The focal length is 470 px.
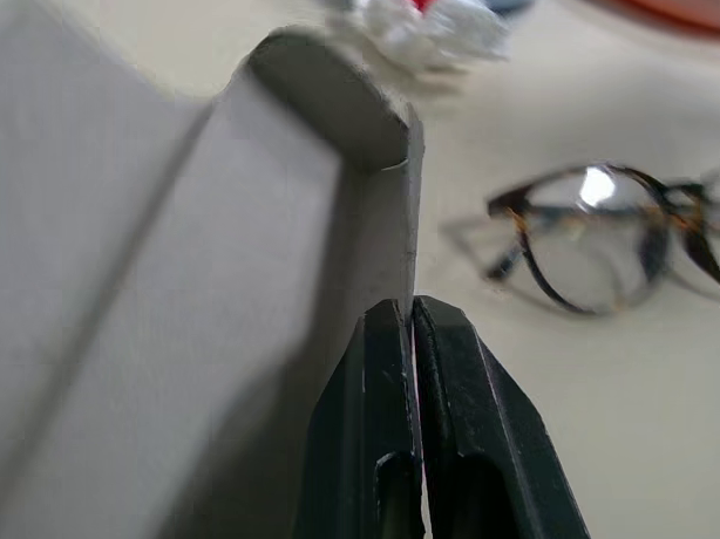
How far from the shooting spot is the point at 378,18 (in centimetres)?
20.2

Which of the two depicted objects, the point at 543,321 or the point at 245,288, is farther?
the point at 543,321

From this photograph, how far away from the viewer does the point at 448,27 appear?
0.626 ft

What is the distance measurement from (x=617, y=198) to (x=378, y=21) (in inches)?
4.95

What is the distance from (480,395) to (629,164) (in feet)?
0.570

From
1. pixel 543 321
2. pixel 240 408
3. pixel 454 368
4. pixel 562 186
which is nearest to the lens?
pixel 454 368

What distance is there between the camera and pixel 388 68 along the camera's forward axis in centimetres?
21.1

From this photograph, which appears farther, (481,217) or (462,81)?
(462,81)

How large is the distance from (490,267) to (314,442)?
105 millimetres

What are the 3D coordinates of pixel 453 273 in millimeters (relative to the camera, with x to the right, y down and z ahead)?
(30, 1, 148)

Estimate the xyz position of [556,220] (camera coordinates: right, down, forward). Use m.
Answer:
(0.072, -0.018, 0.169)

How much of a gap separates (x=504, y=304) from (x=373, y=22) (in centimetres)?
13.9

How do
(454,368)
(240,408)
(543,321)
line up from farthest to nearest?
(543,321)
(240,408)
(454,368)

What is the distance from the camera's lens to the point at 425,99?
7.95 inches

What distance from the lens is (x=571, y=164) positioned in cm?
19.0

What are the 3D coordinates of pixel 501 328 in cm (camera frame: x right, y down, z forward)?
(4.3, 1.8, 13.9)

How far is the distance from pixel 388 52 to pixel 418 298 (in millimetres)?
145

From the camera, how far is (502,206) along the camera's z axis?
0.161 meters

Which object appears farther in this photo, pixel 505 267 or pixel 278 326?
pixel 505 267

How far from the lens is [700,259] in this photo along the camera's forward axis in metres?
0.168

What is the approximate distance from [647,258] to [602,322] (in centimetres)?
3.9

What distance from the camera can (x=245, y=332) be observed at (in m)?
0.106

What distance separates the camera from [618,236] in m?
0.169
